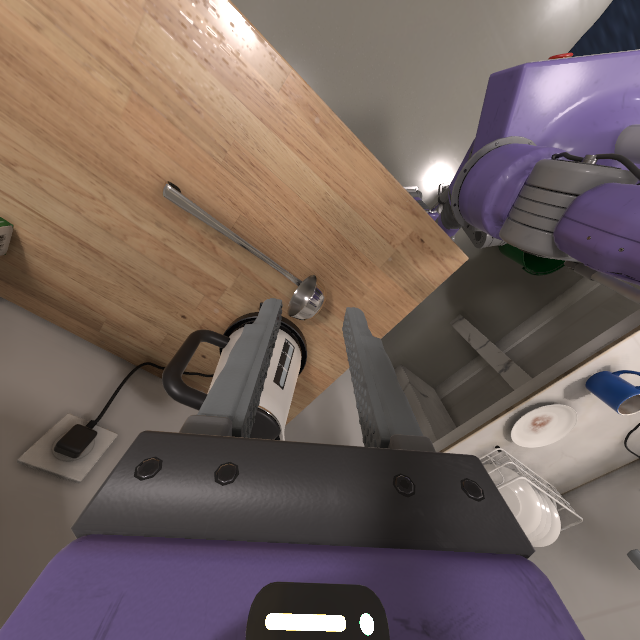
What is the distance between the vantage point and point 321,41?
0.985m

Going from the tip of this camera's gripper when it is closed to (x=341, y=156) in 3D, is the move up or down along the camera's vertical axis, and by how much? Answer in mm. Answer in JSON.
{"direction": "up", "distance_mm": 246}

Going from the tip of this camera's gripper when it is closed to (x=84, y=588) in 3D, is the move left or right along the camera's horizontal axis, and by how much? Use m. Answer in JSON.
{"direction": "left", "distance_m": 0.028}

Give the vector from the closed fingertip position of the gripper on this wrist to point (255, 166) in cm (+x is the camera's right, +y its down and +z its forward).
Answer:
(-9.5, -23.4, 22.6)

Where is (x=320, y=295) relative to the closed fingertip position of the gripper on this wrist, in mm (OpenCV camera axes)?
(5, -37, 252)

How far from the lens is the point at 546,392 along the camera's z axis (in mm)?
773

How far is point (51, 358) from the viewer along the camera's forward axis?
474 millimetres

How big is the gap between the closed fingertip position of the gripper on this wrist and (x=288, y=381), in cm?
28.0

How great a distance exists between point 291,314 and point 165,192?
268mm

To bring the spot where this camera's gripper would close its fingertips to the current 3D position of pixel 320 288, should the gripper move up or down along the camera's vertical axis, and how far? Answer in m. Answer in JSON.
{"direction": "up", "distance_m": 0.049}

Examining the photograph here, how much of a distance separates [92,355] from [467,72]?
1596 mm

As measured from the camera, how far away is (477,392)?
155.8 centimetres

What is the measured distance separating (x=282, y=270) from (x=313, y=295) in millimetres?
95

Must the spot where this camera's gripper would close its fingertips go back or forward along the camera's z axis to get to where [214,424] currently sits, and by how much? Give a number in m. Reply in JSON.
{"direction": "back", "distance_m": 0.098}

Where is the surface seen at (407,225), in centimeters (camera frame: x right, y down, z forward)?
(15.0, -16.2, 43.8)

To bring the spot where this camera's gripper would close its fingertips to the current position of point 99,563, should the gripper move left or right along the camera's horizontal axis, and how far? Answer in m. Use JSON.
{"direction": "left", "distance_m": 0.028}

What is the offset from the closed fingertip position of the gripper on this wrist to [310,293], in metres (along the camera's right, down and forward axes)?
(-0.014, -0.047, 0.318)

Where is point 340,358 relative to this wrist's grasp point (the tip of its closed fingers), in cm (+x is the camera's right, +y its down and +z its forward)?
(5.0, 8.9, 39.8)

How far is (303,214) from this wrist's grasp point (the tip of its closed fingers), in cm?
31.3

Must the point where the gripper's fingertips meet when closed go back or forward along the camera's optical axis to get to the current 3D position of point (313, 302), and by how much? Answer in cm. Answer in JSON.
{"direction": "forward", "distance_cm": 24.6}
